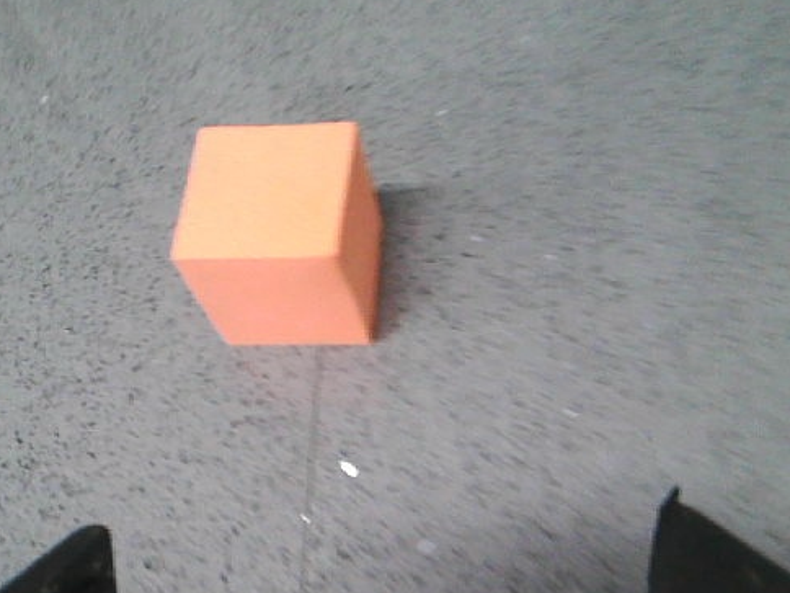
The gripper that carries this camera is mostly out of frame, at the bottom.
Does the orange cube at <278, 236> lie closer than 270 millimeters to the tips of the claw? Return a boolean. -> true
